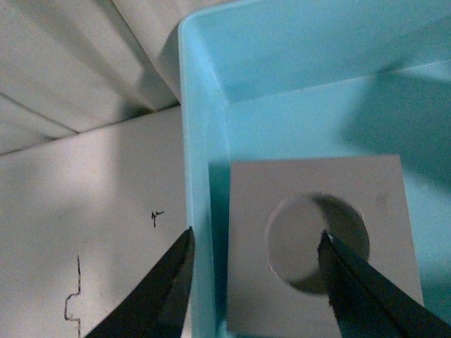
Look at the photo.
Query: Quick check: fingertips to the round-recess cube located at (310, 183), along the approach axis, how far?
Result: Roughly 2.0 inches.
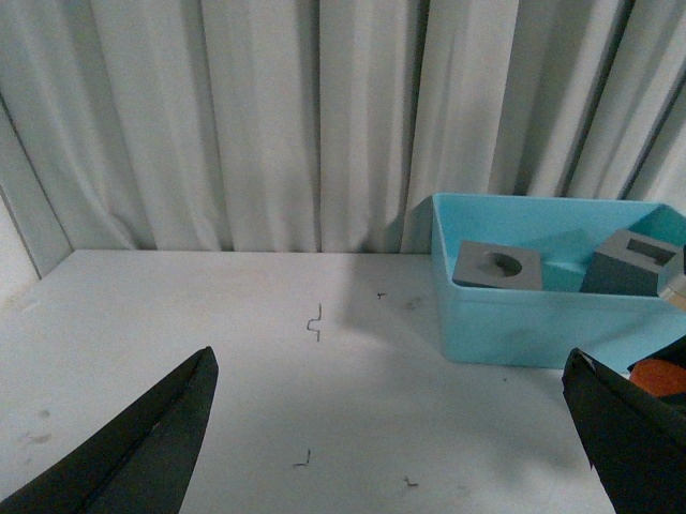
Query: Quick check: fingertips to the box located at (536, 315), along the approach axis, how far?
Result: Roughly 9.9 inches.
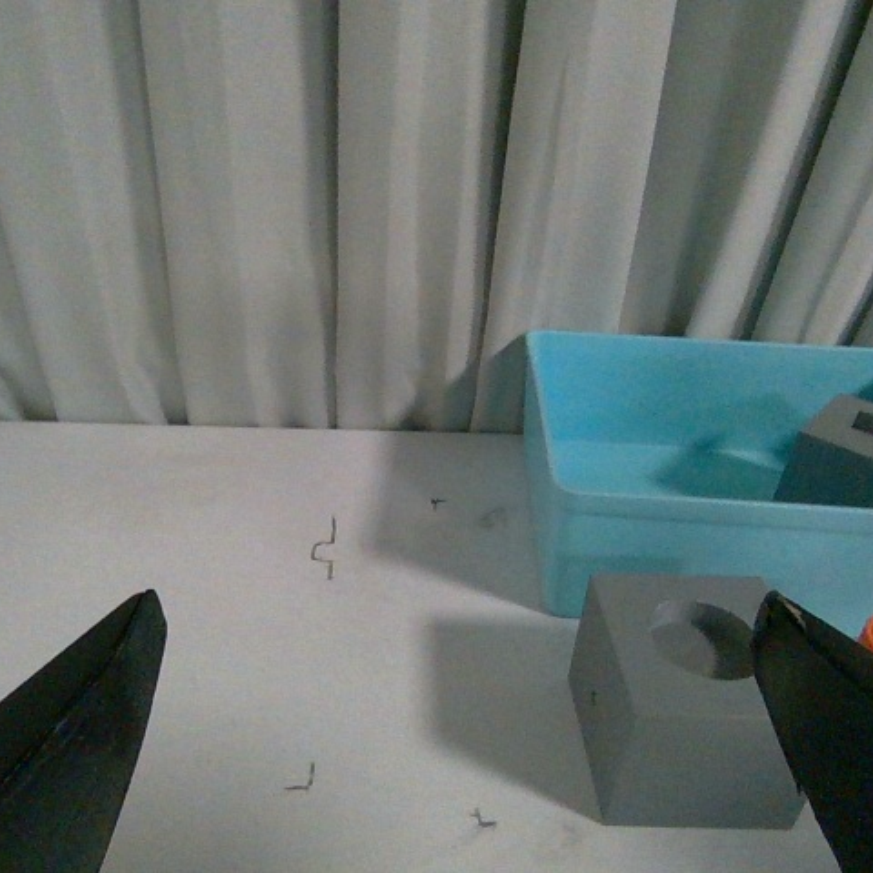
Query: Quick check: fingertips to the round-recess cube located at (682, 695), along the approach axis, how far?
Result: Roughly 5.4 inches.
